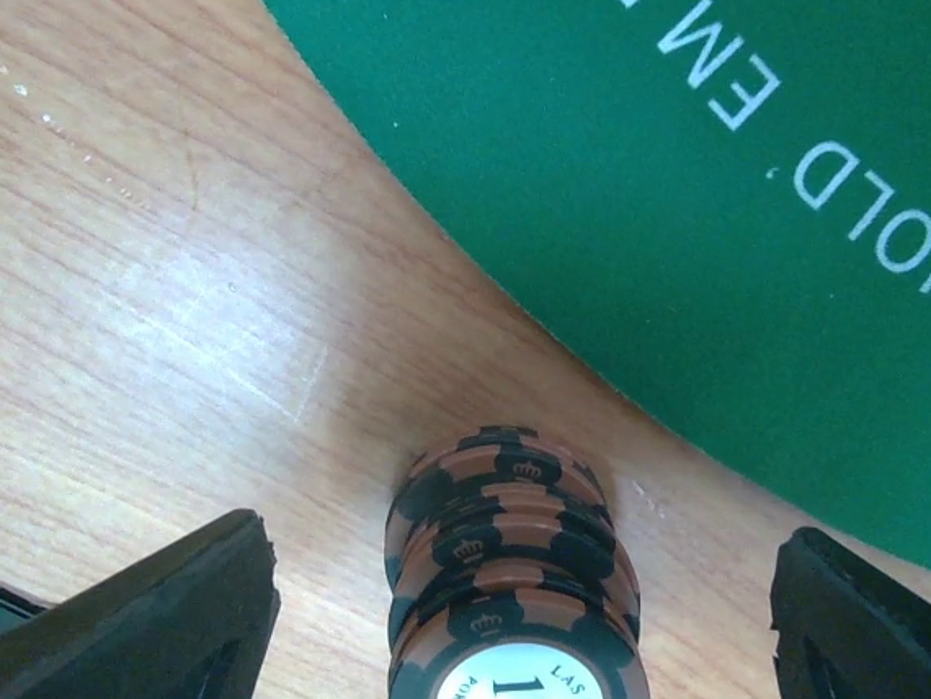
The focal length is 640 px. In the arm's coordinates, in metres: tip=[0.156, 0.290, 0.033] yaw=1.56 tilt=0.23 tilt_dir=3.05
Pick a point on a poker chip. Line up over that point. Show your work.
Poker chip: at (513, 613)
Spot straight below the gripper: (530, 557)
Error right in the image ~ -0.002 m
Error up in the image ~ -0.001 m
Image right, in the arm's axes = (cos(yaw), sin(yaw)) = (cos(1.56), sin(1.56)) = (0.011, 1.000)
Image up, in the arm's axes = (-sin(yaw), cos(yaw)) = (-1.000, 0.011)
Move = error right * image right + error up * image up = -0.002 * (0.011, 1.000) + (-0.001) * (-1.000, 0.011) = (0.001, -0.002) m
Target = tip + move = (0.156, 0.290) + (0.001, -0.002) = (0.157, 0.288) m
Length of the move = sqrt(0.001**2 + (-0.002)**2) = 0.002 m
Lined up before moving (within 0.02 m)? 0.002 < 0.02, so yes
